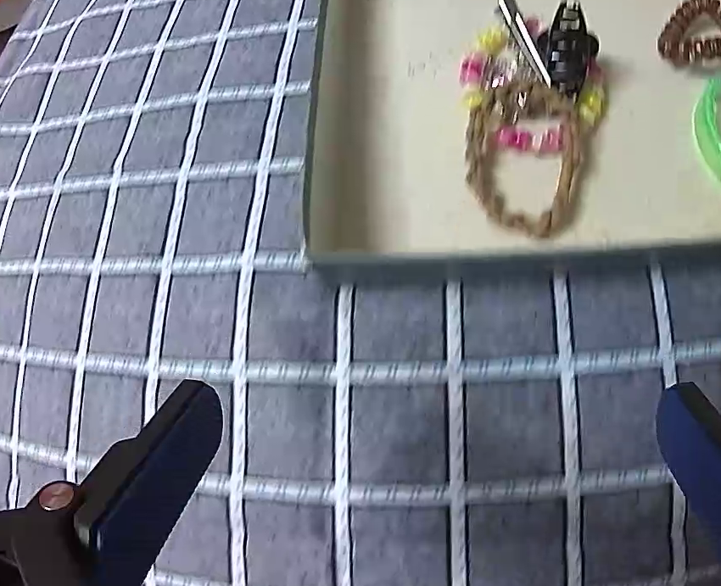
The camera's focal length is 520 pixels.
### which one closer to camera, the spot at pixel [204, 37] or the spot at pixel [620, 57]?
spot at pixel [620, 57]

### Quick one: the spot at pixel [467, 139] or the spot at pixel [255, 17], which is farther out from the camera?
spot at pixel [255, 17]

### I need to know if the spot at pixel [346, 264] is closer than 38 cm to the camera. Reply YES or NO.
YES

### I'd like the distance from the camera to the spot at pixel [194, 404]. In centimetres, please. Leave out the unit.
10

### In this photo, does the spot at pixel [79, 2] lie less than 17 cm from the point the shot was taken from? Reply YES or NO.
NO

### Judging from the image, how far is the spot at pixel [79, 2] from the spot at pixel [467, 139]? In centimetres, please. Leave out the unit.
29

